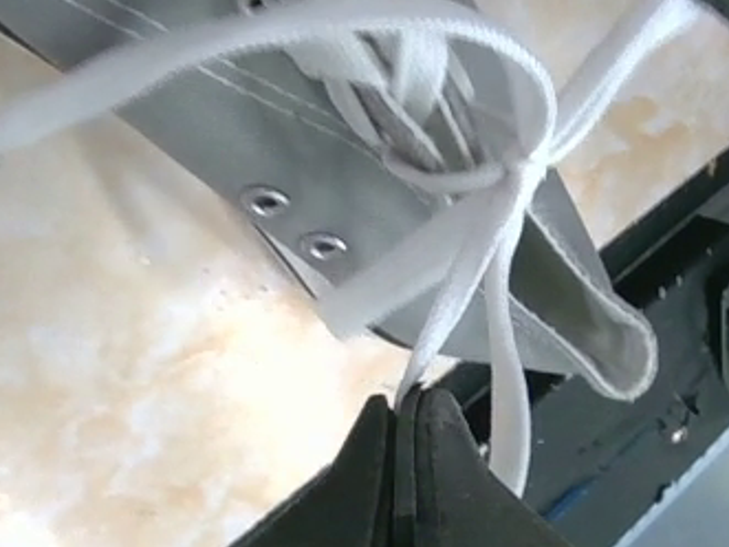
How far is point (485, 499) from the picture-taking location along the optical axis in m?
0.10

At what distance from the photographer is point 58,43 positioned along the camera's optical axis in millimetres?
147

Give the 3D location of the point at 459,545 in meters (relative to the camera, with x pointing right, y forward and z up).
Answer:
(0.009, 0.086, -0.025)

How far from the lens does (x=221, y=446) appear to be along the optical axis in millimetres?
256

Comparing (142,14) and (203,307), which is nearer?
(142,14)

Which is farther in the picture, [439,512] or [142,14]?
[142,14]

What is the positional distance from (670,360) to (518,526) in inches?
12.60

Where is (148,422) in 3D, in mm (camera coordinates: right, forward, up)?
(-53, 238, -37)

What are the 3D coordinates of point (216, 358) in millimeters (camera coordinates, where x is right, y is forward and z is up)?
(-37, 244, -22)

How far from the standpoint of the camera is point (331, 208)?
0.18m

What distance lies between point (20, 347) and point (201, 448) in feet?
0.20

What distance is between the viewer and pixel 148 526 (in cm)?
25.0

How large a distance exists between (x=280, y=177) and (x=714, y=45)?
0.22m

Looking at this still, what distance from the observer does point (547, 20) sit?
27.2cm

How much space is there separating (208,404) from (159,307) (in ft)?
0.11

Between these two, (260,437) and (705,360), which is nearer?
(260,437)

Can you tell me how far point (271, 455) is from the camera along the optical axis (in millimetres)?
270

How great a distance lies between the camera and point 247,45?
141 mm

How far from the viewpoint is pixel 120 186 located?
20.8cm

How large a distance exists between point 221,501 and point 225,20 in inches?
6.26

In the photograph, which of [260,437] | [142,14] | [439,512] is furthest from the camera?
[260,437]

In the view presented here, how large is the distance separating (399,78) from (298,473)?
161mm

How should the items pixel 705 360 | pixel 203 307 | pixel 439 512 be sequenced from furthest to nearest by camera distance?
pixel 705 360
pixel 203 307
pixel 439 512
